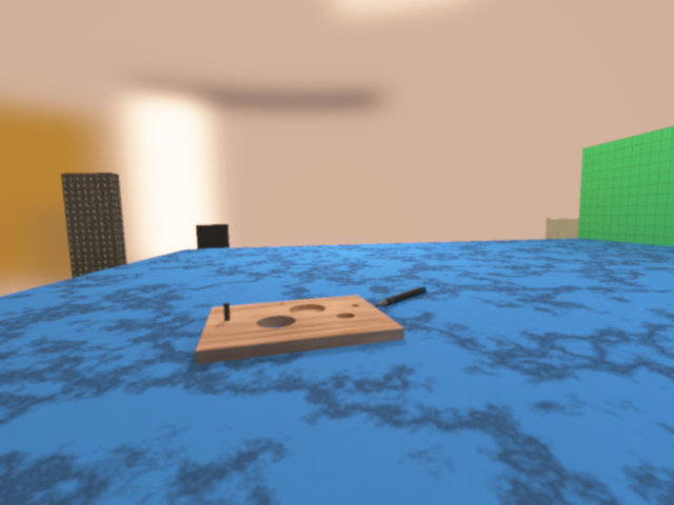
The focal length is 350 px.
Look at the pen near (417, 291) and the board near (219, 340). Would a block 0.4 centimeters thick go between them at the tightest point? yep
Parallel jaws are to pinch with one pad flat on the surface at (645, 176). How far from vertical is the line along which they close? ~90°
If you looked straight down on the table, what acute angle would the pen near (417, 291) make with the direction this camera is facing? ~44°
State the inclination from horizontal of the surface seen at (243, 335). ~0°
